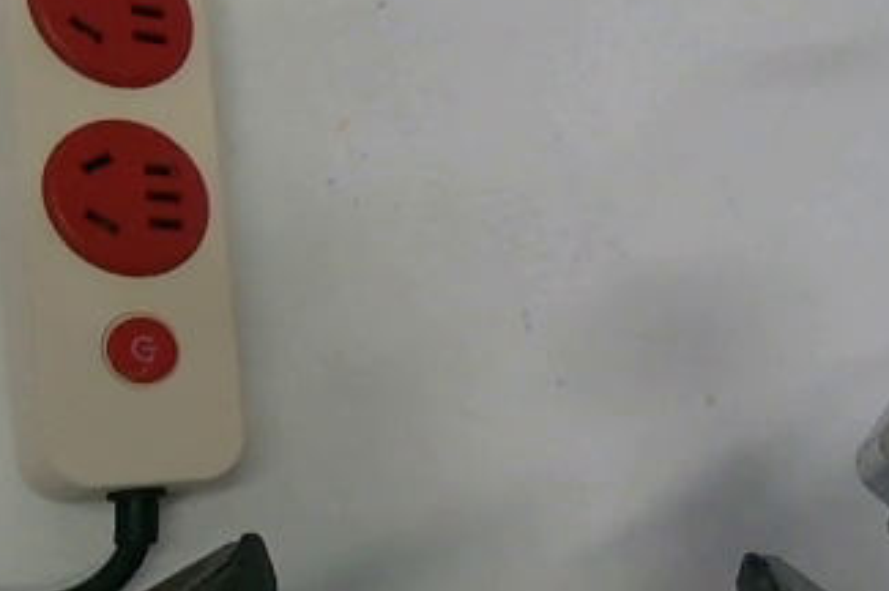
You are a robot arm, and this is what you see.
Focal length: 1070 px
<question>Measuring distance in pixels from the image's bottom edge, which of the round red button located at (143, 354) or the power strip is farther? Format: JSON</question>
<answer>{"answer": "the power strip"}</answer>
<question>Would pulling the round red button located at (143, 354) to the right bring it closer to the centre of the photo? Format: JSON</question>
<answer>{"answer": "yes"}</answer>
